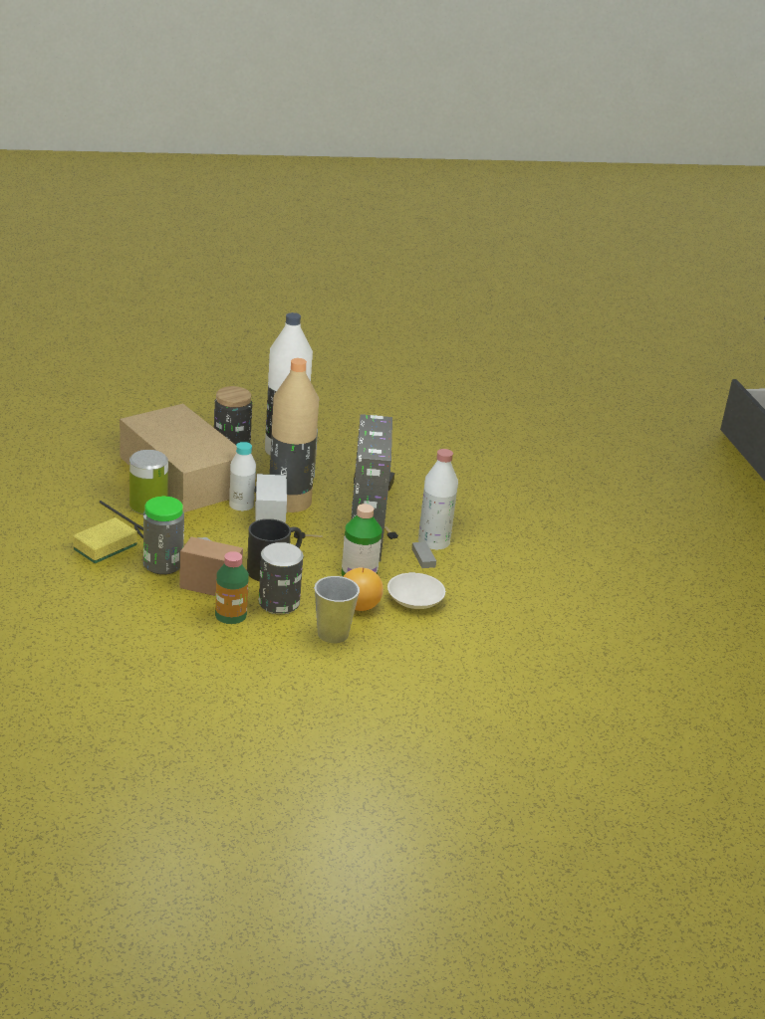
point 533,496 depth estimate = 298 centimetres
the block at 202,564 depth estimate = 254 centimetres
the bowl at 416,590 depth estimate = 263 centimetres
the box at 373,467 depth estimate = 260 centimetres
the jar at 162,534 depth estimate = 256 centimetres
